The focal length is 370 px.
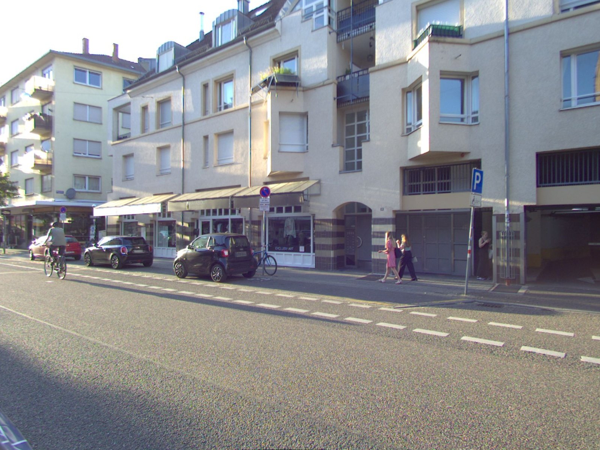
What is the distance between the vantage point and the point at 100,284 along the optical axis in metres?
11.1

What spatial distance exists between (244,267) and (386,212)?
17.8 ft

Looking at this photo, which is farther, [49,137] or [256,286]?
[49,137]

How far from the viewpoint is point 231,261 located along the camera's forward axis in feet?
39.6

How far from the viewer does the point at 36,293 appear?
908 cm

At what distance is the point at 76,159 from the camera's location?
3188 centimetres

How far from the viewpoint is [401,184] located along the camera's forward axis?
13.5 metres

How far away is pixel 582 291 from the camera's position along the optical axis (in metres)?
9.94

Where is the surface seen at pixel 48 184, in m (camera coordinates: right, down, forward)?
(-21.75, -3.42, 31.59)

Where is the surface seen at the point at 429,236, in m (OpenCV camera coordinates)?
(4.82, 0.43, 14.21)

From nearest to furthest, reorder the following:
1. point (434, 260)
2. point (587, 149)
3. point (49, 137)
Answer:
point (587, 149) < point (434, 260) < point (49, 137)

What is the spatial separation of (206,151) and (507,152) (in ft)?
46.2

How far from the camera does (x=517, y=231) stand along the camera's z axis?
1127cm

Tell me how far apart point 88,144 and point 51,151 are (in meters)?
2.90

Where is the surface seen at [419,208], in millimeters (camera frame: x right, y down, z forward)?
(4120, -552, 13154)

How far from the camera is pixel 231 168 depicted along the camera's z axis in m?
18.4

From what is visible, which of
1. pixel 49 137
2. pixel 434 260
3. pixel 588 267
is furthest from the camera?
pixel 49 137

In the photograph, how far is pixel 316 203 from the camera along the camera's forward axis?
15.4 meters

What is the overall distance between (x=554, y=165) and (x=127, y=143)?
75.3 ft

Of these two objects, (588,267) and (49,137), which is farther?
(49,137)

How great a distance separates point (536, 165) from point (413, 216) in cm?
446

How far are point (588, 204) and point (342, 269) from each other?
27.6 ft

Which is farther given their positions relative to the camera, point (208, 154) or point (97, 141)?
point (97, 141)
